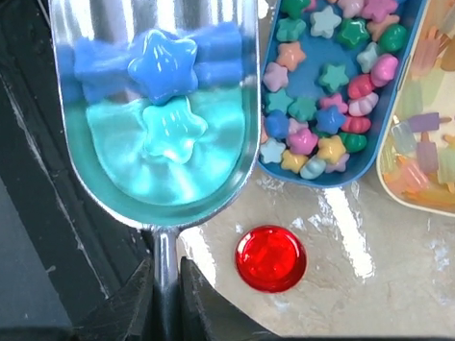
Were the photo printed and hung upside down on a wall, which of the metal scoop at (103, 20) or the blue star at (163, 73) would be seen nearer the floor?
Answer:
the metal scoop
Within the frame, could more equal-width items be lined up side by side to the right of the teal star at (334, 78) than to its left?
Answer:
no
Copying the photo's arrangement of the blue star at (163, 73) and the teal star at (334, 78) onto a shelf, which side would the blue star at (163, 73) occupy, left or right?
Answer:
left
